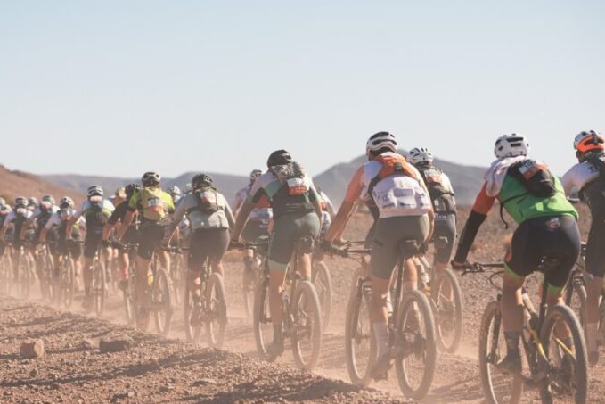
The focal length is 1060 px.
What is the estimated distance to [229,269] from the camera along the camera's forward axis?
3037 cm

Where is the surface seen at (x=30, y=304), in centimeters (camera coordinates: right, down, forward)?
(-571, 216, 2200)

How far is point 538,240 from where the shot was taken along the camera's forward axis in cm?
793

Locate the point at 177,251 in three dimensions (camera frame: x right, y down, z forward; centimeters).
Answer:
(-184, 74, 1554)

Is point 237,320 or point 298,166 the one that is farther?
point 237,320

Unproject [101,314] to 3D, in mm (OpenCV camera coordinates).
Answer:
(-3849, 2147, 20059)

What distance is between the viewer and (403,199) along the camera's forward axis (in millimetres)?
9491

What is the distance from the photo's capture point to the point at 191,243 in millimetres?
14056

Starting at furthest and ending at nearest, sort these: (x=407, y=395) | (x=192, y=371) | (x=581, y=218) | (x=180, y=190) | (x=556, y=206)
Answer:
1. (x=581, y=218)
2. (x=180, y=190)
3. (x=192, y=371)
4. (x=407, y=395)
5. (x=556, y=206)

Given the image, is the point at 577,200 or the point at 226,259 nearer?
the point at 577,200

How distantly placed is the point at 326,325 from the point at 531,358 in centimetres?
829

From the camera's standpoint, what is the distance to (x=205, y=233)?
13.9 meters

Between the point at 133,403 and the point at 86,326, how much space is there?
7.37 meters

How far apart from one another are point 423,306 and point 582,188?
2.39 m

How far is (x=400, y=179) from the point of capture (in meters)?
9.59

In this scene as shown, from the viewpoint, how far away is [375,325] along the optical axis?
31.8 feet

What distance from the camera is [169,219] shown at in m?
16.4

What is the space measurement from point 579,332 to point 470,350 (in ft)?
18.8

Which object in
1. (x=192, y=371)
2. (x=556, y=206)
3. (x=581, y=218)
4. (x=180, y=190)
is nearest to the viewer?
(x=556, y=206)

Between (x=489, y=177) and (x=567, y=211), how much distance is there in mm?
634

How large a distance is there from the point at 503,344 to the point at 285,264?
3.30 metres

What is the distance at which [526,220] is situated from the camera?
8.00m

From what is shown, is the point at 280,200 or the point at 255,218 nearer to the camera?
the point at 280,200
